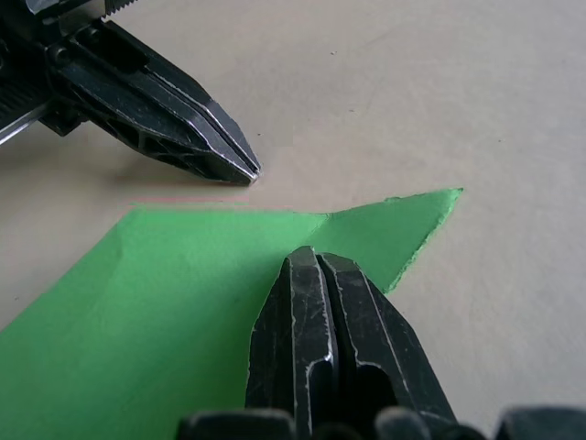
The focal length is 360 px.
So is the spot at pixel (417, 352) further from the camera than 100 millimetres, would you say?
nope

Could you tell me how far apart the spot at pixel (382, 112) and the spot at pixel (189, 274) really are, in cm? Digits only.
9.5

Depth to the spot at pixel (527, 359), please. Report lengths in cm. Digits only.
8.5

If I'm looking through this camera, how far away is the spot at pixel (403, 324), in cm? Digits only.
6.8

